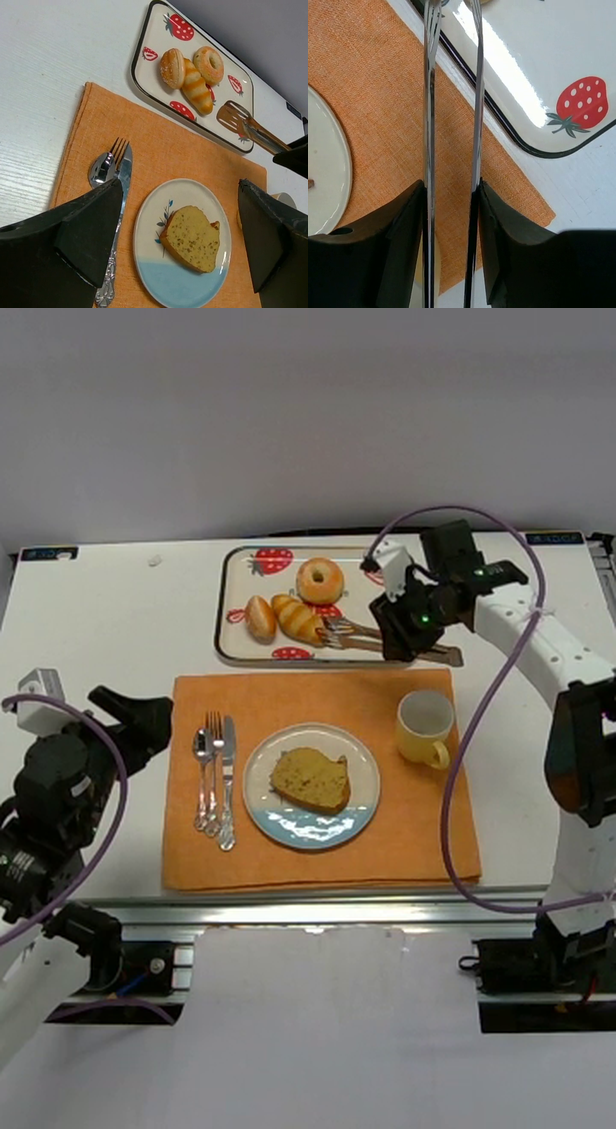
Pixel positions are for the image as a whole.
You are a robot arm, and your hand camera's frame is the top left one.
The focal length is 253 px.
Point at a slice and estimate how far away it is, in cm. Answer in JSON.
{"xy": [192, 237], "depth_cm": 39.8}
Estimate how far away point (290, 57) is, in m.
0.75
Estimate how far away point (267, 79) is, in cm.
83.8
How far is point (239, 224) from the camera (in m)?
0.52
